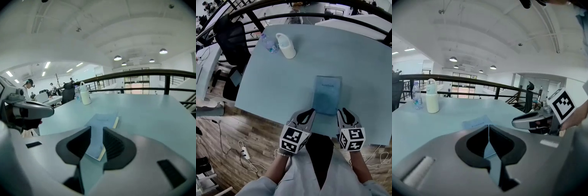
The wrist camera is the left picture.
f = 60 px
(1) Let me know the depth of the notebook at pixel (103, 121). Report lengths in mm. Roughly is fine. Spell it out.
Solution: Two hundred eighty millimetres.
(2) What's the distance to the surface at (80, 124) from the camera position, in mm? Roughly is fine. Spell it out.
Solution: Two hundred ninety millimetres.
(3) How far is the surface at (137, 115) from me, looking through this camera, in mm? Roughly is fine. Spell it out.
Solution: Two hundred seventy-two millimetres.
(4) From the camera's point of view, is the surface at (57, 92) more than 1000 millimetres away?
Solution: Yes.
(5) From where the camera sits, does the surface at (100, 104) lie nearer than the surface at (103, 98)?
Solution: Yes.
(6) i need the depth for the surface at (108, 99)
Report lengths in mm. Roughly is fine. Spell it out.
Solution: Five hundred seventy-three millimetres.
